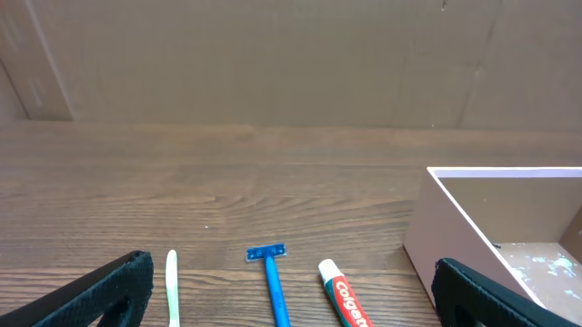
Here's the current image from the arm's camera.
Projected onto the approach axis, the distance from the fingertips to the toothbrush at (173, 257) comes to 15.7cm.
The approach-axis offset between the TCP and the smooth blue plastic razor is 16.0cm.
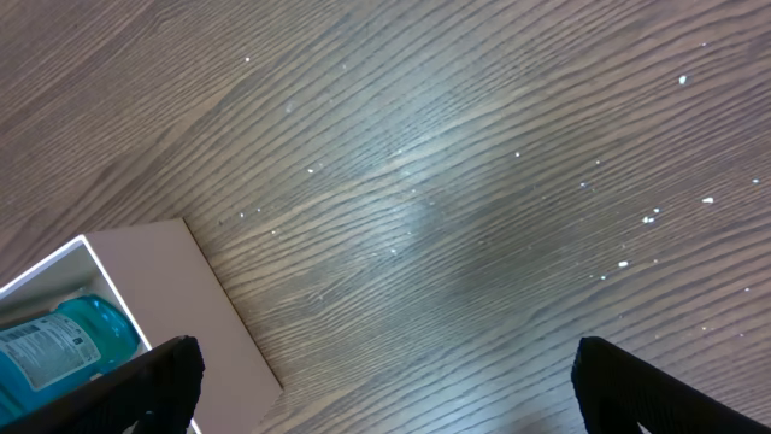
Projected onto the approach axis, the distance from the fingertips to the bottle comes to 18.2cm.
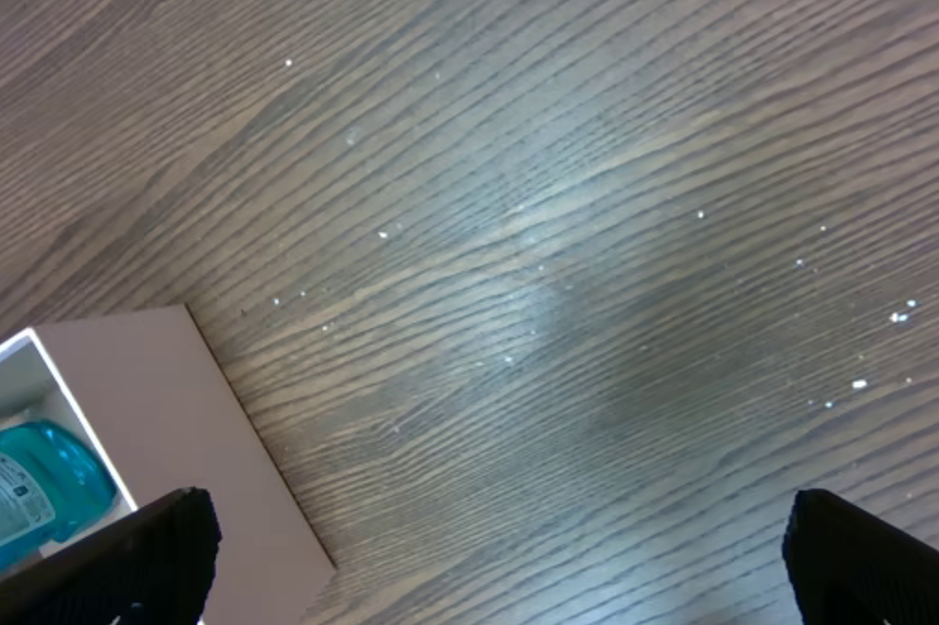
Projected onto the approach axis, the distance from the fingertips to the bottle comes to 18.4cm.
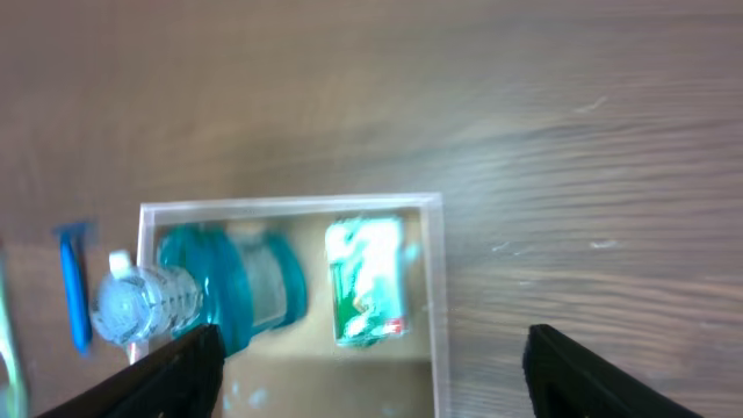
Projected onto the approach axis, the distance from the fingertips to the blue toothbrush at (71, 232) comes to 24.7cm.
